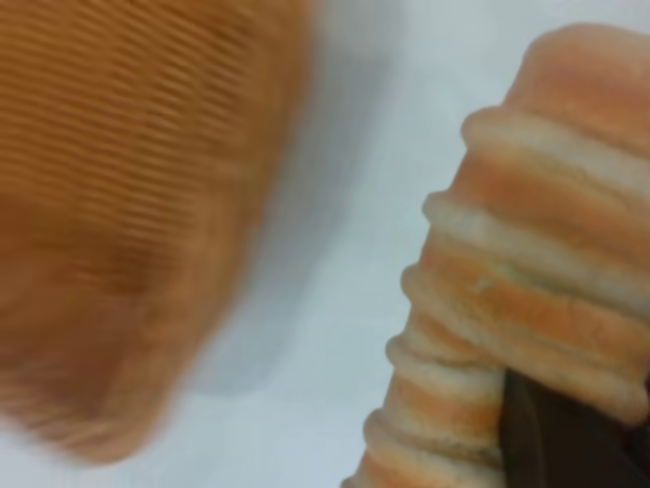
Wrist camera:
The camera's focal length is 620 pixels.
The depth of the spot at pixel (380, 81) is 25.4 centimetres.
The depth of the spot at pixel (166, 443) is 29.0 centimetres.
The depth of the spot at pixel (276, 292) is 27.4 centimetres.
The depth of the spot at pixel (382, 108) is 25.4 centimetres.
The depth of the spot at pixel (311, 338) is 26.9 centimetres.
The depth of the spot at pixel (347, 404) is 26.3 centimetres.
